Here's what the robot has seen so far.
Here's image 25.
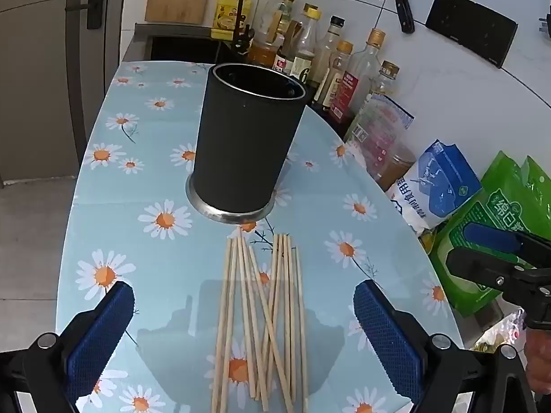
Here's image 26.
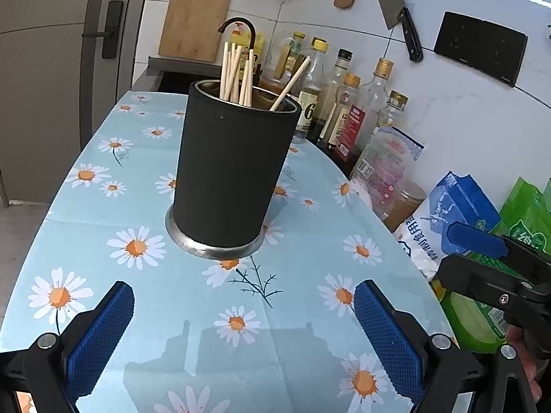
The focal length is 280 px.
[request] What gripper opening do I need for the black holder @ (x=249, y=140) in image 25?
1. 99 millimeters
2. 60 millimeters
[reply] 1
